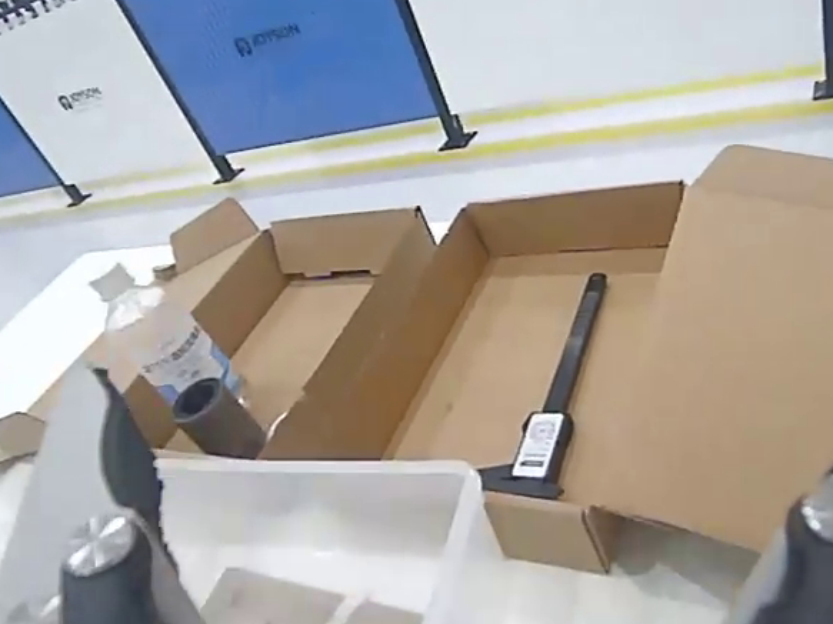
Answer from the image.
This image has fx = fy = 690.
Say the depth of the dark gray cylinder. About 56 centimetres.
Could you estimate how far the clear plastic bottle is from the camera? About 57 centimetres.
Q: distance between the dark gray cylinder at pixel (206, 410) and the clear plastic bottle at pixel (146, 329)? About 9 centimetres.
